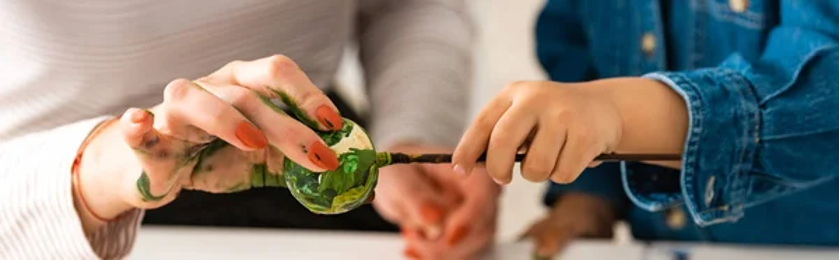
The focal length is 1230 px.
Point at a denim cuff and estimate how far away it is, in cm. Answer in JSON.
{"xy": [712, 144], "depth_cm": 76.5}
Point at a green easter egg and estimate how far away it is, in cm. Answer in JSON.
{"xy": [340, 179], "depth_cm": 68.7}
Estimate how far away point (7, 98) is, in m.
0.80
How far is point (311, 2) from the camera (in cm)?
77.3
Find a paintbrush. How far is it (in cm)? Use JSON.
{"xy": [483, 158], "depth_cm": 71.9}
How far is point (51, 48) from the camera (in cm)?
76.9
